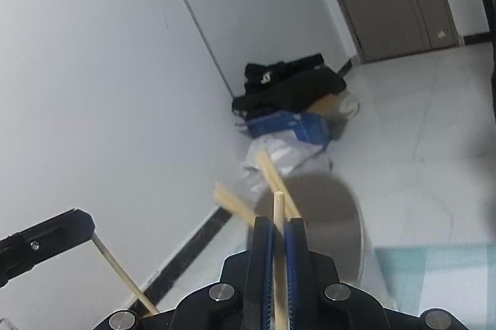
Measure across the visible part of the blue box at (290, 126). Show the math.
Physical size ≈ 40.5 cm
Opposite edges: (247, 120), (329, 132)
Size in the image = √((329 - 247)² + (132 - 120)²) = 83 px
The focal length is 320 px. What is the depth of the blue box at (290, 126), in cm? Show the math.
Depth = focal length · physical size / size in the image = 320 · 40.5 / 83 = 156.1 cm
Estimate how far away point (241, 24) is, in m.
1.608
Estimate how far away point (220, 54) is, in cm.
147.6
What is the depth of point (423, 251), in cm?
35.2
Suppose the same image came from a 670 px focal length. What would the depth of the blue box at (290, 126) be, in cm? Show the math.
Depth = focal length · physical size / size in the image = 670 · 40.5 / 83 = 326.9 cm
